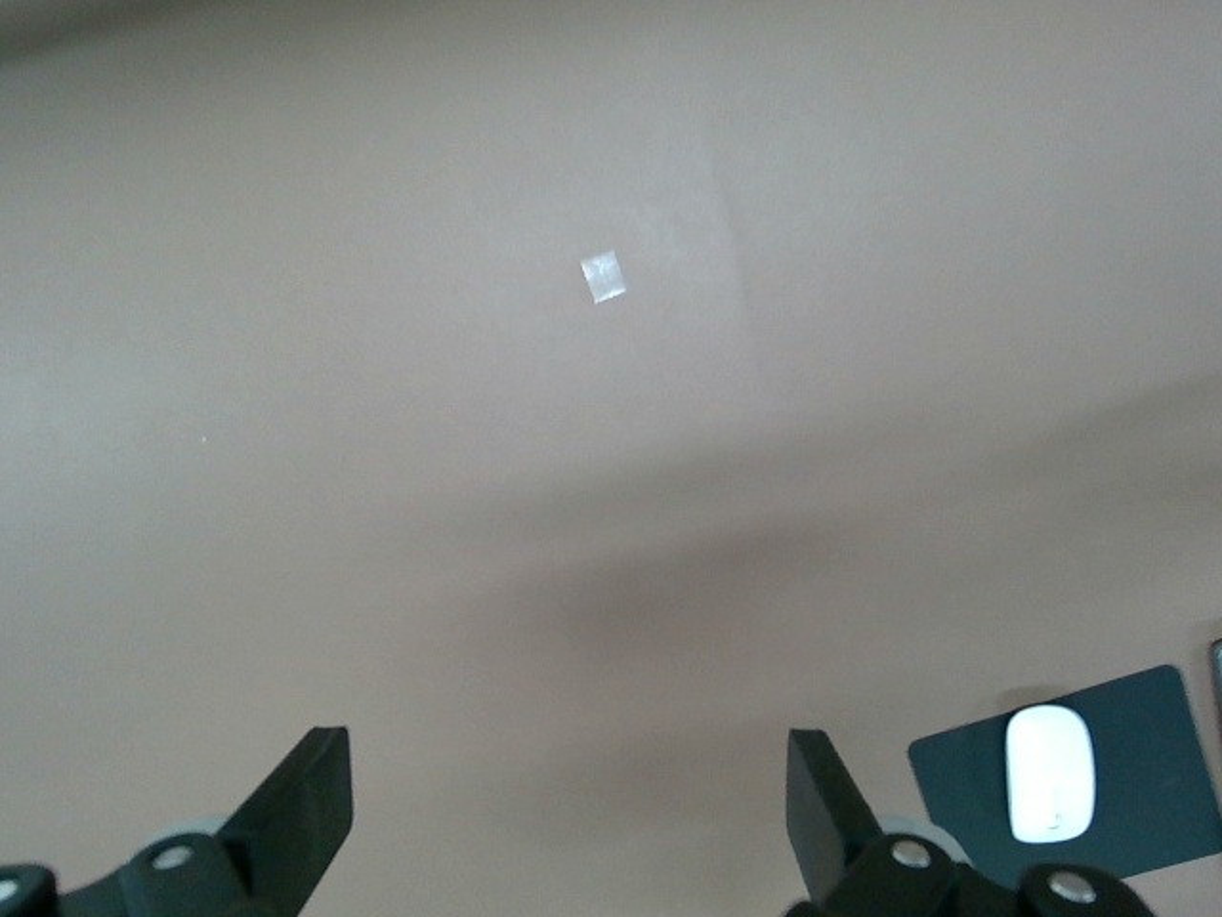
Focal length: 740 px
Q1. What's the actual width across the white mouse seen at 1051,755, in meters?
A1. 0.062 m.

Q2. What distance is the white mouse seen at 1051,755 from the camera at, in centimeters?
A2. 54.1 cm.

